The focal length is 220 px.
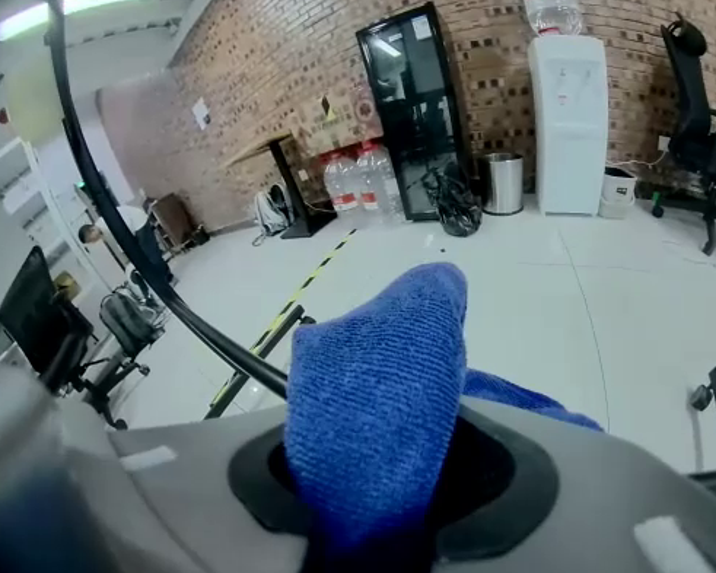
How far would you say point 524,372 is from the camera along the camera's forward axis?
0.390 m

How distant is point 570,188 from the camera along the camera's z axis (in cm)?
65.9

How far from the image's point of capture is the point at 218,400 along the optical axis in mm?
551

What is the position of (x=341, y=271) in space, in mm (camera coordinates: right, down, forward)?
(-76, -68, 1033)

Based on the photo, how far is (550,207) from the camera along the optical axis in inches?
30.35

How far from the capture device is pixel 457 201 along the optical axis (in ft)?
2.857

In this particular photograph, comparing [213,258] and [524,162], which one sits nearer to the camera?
[524,162]

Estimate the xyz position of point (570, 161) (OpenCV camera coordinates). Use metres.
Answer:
(0.882, -0.554, 0.593)

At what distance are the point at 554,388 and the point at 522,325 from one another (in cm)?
19.0

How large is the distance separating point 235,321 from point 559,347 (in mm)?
1285

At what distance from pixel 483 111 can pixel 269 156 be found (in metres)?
1.841

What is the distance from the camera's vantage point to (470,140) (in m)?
1.000

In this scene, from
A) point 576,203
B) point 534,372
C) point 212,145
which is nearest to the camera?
point 534,372

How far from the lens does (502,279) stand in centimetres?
62.8

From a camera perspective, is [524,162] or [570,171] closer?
[570,171]

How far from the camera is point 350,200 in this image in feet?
4.155

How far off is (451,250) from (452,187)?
0.915 feet

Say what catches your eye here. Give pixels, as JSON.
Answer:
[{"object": "bar", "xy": [213, 337]}, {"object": "cloth", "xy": [371, 403]}, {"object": "water dispenser", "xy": [567, 126]}]
